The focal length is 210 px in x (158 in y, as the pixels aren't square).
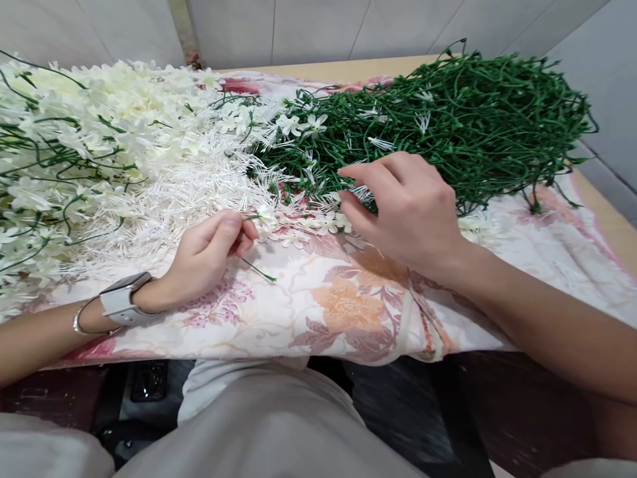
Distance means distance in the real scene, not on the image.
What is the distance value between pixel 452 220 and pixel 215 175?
0.220 metres

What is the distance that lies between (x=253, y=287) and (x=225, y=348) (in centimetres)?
7.8

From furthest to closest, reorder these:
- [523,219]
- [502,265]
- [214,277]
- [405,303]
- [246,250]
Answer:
1. [523,219]
2. [405,303]
3. [502,265]
4. [246,250]
5. [214,277]

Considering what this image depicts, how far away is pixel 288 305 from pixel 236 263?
77 millimetres

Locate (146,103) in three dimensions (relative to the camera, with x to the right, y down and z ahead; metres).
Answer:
(-0.237, -0.256, 0.233)

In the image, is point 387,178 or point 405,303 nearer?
point 387,178

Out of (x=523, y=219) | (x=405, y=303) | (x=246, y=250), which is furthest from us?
(x=523, y=219)

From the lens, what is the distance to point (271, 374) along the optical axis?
34.5 centimetres

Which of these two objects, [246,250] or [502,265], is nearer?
[246,250]

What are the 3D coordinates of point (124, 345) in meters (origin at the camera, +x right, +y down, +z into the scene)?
(-0.180, 0.137, 0.149)

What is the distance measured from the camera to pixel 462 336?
247 millimetres

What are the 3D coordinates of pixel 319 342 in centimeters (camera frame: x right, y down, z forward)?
(-0.2, 12.8, 20.5)

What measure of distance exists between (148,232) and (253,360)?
1.193ft

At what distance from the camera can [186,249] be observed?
0.449 feet

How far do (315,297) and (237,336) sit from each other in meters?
0.091

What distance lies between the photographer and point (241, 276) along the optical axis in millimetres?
209

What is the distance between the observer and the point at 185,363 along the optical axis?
437 mm

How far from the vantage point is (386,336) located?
22.5cm

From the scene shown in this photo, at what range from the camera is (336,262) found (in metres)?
0.245

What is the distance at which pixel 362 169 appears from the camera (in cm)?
17.9

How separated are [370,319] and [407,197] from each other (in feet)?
0.492

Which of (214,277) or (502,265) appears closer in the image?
(214,277)

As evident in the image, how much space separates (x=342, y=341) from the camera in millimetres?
212
